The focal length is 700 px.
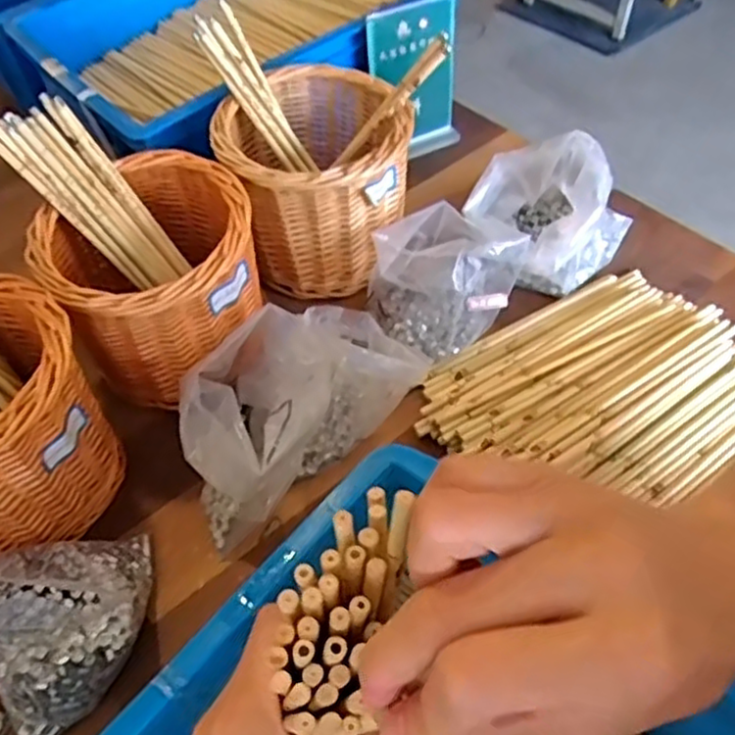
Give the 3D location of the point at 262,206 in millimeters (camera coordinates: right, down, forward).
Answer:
(-88, -134, 585)

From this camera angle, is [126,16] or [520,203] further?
[126,16]

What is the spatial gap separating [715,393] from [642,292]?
0.426 feet

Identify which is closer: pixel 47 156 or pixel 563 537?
pixel 563 537

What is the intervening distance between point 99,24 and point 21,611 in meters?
0.683

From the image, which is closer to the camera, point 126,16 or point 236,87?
point 236,87

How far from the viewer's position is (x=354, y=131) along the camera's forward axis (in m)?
0.700

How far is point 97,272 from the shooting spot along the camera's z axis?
61.6 centimetres

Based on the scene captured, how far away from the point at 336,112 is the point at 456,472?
22.33 inches

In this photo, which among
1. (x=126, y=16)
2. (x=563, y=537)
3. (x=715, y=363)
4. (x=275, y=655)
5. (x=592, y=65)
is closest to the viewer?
(x=563, y=537)

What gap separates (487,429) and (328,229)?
21.9 centimetres

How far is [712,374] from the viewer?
57.5 cm

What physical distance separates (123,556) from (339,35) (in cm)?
55.0

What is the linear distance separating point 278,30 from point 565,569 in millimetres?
757

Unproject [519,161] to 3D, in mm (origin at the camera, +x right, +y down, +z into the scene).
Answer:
(145, -197, 669)

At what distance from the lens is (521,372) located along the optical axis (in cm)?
59.2

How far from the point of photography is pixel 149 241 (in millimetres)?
587

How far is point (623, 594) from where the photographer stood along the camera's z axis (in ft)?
0.582

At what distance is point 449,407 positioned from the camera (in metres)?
0.573

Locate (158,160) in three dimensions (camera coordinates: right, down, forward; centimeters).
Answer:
(-17.5, -17.3, 58.7)

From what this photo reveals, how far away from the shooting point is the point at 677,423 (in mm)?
546

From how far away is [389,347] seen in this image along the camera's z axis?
0.593 m

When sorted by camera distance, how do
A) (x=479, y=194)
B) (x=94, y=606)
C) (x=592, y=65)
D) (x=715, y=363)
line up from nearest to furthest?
(x=94, y=606) < (x=715, y=363) < (x=479, y=194) < (x=592, y=65)
